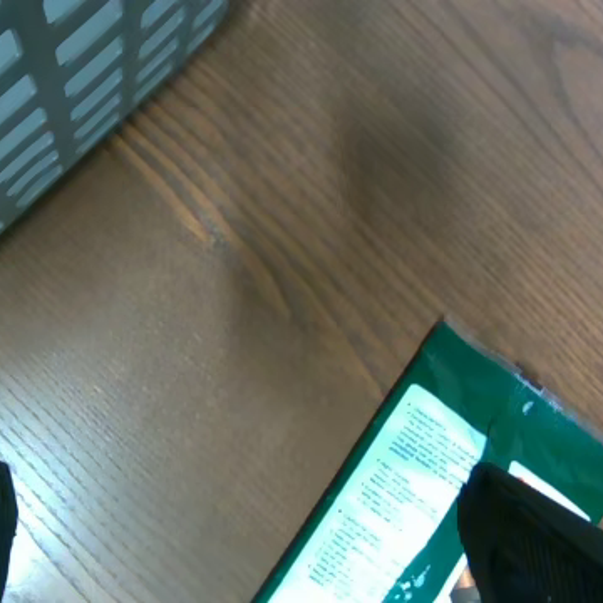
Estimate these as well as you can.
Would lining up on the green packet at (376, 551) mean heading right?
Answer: yes
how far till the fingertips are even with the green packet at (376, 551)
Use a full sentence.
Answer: To be level with the green packet at (376, 551), the gripper must still advance 12.7 centimeters.
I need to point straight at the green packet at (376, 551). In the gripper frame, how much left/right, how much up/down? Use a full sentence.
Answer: To line the gripper up with the green packet at (376, 551) in its own frame, it should move 7.5 centimeters to the right and 17.1 centimeters down.
